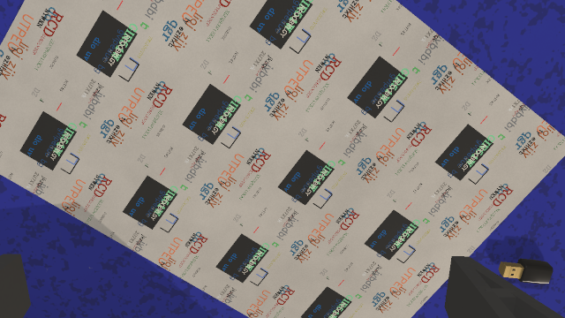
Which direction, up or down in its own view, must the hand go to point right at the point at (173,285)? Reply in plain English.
Down.
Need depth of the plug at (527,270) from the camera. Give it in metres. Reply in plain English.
Roughly 0.320 meters.
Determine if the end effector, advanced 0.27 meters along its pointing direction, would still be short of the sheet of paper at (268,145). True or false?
False
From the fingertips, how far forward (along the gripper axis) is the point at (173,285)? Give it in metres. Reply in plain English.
Something like 0.180 meters.
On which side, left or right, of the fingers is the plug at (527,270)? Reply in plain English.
Right, as far as I can tell.
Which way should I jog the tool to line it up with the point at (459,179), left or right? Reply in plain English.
Right.
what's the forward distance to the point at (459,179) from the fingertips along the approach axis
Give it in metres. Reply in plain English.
The point at (459,179) is 0.187 meters ahead.
